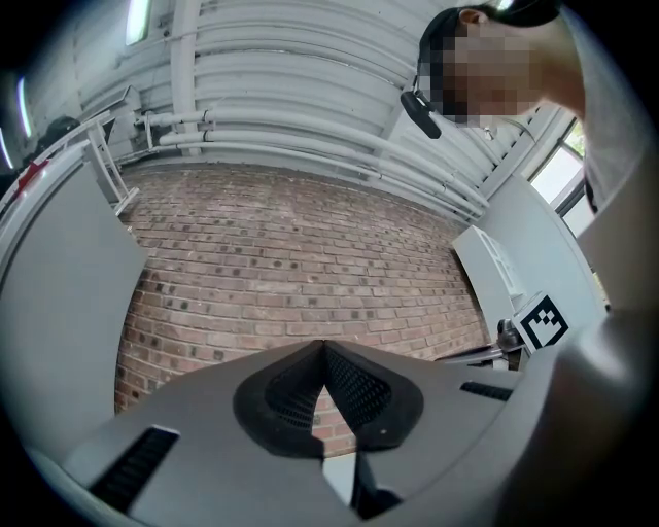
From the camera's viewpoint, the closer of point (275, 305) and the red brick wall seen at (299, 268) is point (275, 305).
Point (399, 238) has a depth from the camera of 112 centimeters.
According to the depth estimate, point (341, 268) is 82 centimeters from the camera.
